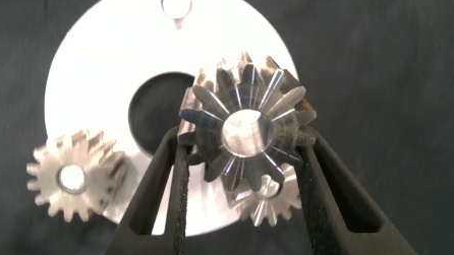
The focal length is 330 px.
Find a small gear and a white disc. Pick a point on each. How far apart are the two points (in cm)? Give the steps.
Small gear: at (78, 169), depth ≈ 15.4 cm
White disc: at (130, 43), depth ≈ 16.8 cm
Gap across the image ≈ 6.7 cm
Depth gap = 16.8 - 15.4 = 1.4 cm
Total distance = √(gap across the image² + depth gap²) = √(6.7² + 1.4²) = 6.8 cm
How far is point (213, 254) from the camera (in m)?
0.21
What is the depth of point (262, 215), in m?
0.16
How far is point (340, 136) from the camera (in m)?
0.19
